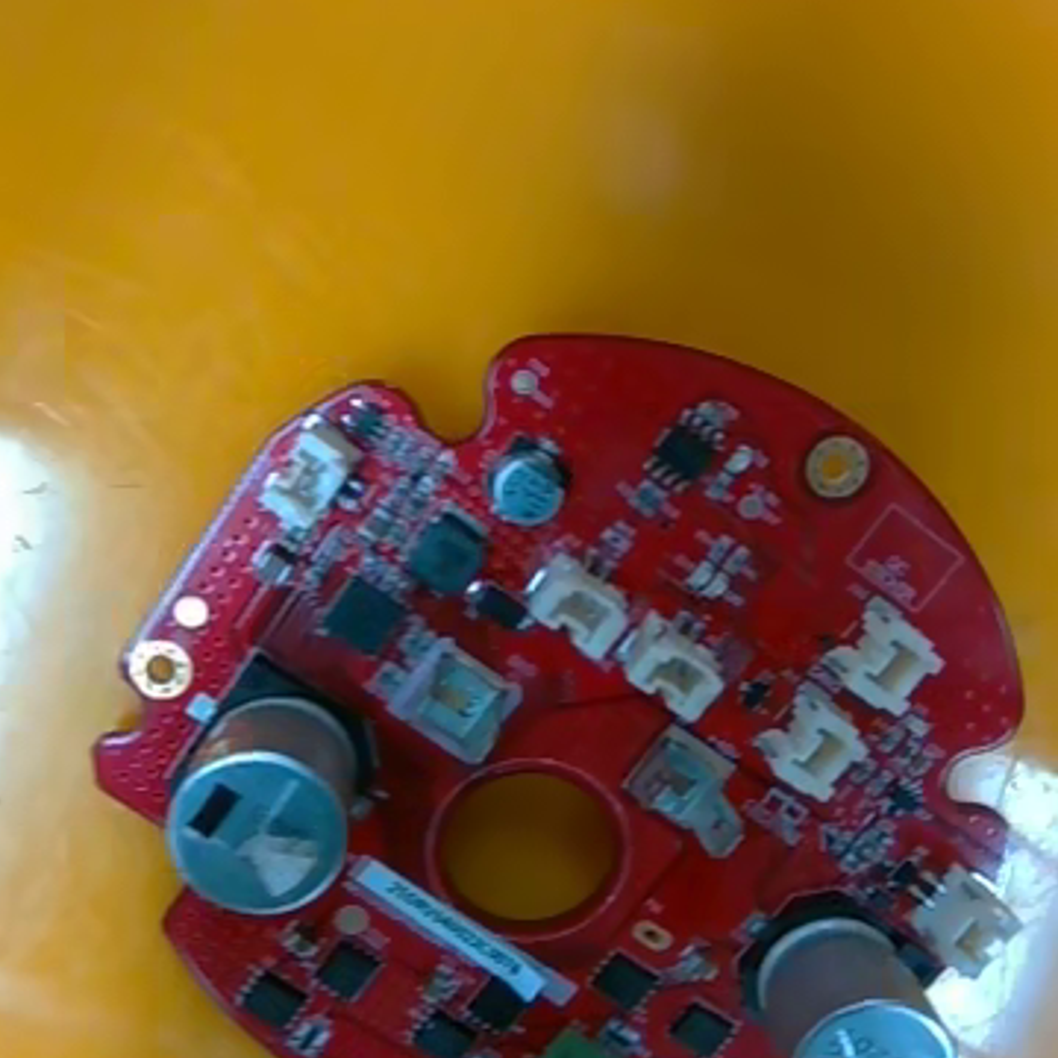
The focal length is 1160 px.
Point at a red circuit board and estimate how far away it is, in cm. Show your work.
Pixel: (750, 562)
Endpoints: (253, 1035), (860, 428)
Size in pixels = √((860 − 253)² + (1035 − 428)²) = 858 px
Physical size ≈ 9.0 cm
Distance = focal length × physical size ÷ size in pixels = 1160 × 9.0 ÷ 858 = 12.2 cm
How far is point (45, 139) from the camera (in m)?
0.12
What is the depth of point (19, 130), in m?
0.11
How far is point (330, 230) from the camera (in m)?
0.12
